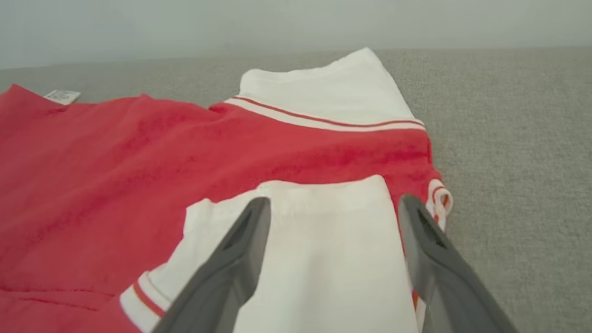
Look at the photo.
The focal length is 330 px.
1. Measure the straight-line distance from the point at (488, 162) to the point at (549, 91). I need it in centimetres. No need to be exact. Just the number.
10
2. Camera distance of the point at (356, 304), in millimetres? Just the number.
143
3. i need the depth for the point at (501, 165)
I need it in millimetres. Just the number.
186
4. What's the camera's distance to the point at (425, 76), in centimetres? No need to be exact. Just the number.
27
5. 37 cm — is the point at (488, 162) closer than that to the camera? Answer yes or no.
Yes.
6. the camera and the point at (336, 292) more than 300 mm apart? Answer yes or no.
No.
